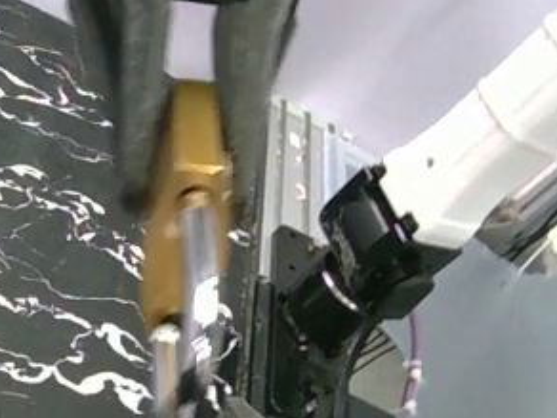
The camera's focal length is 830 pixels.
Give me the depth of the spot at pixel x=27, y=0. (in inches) about 30.0 in
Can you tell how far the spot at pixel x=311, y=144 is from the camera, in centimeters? about 85.9 cm
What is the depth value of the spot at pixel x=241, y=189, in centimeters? about 18.7 cm
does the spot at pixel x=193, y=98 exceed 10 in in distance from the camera nope
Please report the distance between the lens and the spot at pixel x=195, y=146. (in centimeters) about 17.1 cm
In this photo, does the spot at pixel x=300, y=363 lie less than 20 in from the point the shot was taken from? nope
